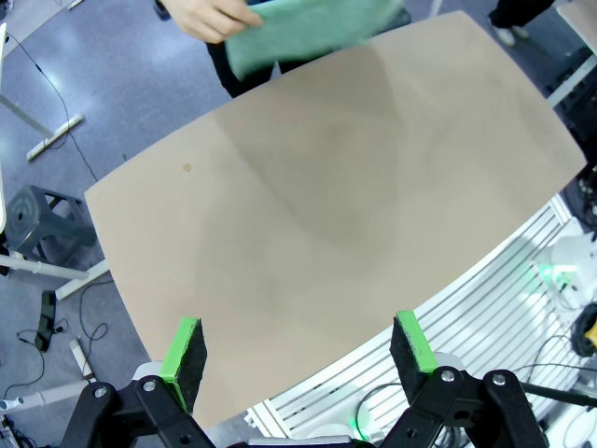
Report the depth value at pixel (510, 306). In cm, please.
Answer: Approximately 74.8 centimeters.
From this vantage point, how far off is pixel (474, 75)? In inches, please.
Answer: That's 29.6 inches.
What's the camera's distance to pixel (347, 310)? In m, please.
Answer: 0.627 meters from the camera.
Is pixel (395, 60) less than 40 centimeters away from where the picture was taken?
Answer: No
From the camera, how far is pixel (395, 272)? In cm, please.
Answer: Maybe 64.2 centimeters.
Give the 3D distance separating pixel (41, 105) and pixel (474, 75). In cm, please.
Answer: Best guess: 257.1 centimeters.
